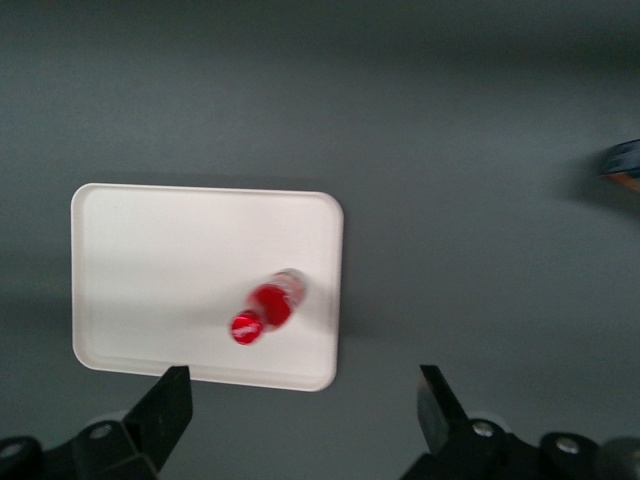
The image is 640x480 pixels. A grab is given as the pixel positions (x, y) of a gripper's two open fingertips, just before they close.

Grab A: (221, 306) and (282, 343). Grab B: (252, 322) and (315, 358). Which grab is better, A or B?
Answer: A

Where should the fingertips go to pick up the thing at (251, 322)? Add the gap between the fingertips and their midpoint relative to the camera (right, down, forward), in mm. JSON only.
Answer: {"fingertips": [[238, 297], [279, 333]], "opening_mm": 51, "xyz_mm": [-62, 70, 362]}

